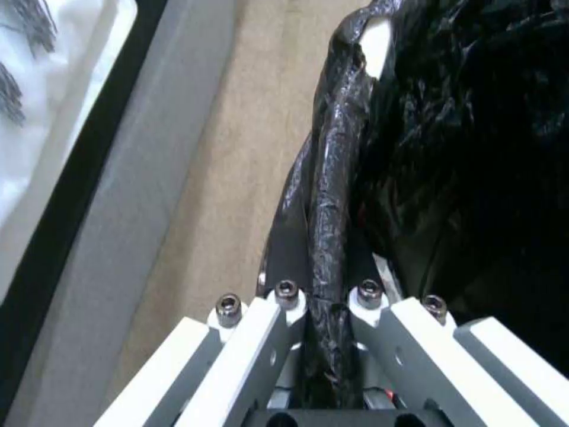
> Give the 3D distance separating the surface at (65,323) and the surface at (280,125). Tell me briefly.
Approximately 17.1 inches.
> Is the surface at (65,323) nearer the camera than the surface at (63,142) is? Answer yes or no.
no
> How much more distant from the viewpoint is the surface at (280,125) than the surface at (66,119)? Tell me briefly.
Around 13.6 inches, I think.
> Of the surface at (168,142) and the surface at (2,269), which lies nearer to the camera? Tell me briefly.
The surface at (2,269), I think.
